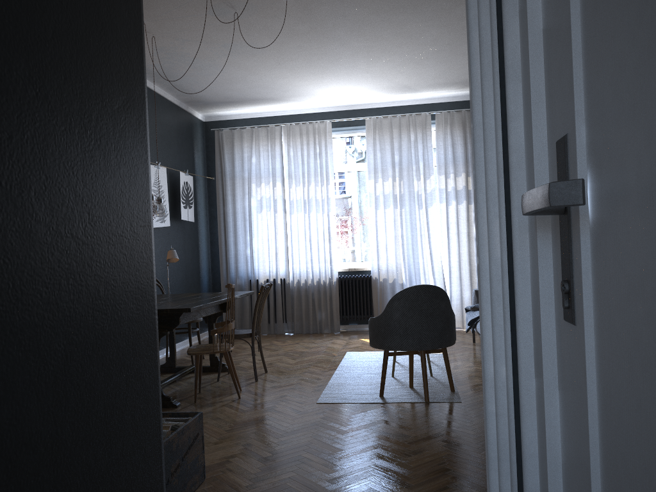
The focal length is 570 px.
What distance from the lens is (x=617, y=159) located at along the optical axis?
502 millimetres

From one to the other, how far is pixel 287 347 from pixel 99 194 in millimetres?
4881

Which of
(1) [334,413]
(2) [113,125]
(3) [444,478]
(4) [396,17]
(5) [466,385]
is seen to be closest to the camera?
(2) [113,125]

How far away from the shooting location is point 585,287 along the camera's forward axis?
0.59m

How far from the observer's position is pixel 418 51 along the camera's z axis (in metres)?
5.61

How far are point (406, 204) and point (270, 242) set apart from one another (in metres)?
1.86

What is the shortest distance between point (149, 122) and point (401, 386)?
3.95 m

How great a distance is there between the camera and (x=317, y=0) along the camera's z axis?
437 cm

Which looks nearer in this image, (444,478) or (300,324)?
(444,478)

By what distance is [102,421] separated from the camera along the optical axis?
1.71 m

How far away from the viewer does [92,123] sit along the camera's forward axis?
1.72m

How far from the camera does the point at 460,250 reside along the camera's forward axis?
718cm

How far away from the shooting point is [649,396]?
458 mm

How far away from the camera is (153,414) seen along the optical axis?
2.04 meters

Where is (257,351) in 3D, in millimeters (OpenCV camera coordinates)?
(-785, 1067, 6296)

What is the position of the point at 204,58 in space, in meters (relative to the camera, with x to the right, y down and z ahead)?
(-1.21, -1.91, 5.53)

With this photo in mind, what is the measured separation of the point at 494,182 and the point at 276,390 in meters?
3.87

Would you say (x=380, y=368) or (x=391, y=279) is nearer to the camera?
(x=380, y=368)

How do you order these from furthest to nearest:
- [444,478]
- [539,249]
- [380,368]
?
[380,368] → [444,478] → [539,249]

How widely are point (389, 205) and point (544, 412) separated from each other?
6.67 m

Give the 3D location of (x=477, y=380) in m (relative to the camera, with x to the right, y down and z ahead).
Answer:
(1.18, 0.98, 4.47)

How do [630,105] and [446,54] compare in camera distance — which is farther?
[446,54]

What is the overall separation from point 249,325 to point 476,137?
23.0 feet
